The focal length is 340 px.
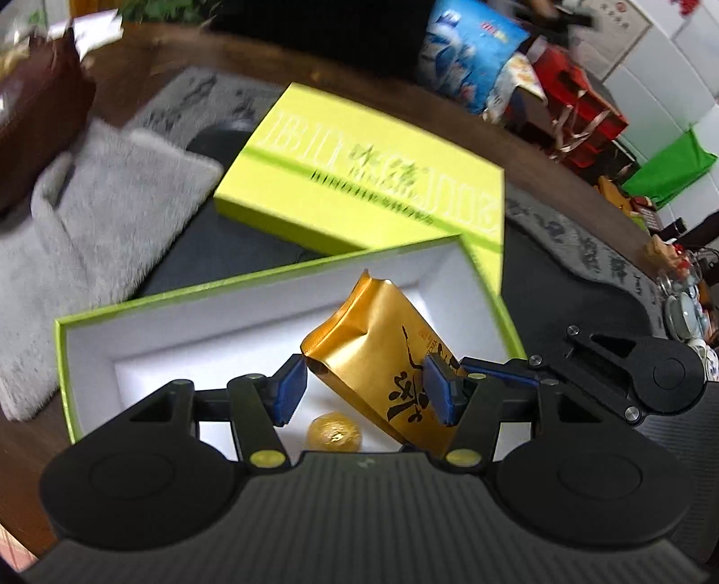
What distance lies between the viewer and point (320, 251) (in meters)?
0.29

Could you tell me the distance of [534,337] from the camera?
33.9 cm

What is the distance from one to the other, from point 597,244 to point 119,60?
0.84 metres

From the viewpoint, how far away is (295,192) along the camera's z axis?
0.937 feet

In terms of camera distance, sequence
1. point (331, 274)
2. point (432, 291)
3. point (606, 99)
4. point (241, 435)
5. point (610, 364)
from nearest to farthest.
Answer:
point (241, 435) → point (610, 364) → point (331, 274) → point (432, 291) → point (606, 99)

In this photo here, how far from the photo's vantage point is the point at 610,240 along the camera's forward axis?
1.558 feet

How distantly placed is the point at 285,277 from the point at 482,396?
13.0 cm

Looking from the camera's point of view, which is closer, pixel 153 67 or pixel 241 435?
pixel 241 435

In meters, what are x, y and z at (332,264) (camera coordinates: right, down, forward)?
(-0.020, -0.010, 0.195)

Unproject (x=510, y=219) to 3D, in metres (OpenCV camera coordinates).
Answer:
(0.186, -0.079, 0.398)

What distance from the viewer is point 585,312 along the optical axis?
1.262ft

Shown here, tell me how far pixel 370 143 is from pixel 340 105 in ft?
0.22

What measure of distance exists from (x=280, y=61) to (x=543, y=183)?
0.45 m

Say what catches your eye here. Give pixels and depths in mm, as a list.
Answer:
- grey fuzzy cloth (98,225): 231 mm
- small gold foil ball (334,434): 208 mm
- gold tea pouch (378,360): 141 mm
- open green box (179,310): 167 mm

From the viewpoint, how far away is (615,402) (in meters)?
0.11

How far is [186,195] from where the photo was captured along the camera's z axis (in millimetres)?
270

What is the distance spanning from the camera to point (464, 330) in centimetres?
25.7

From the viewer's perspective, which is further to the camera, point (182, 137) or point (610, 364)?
point (182, 137)
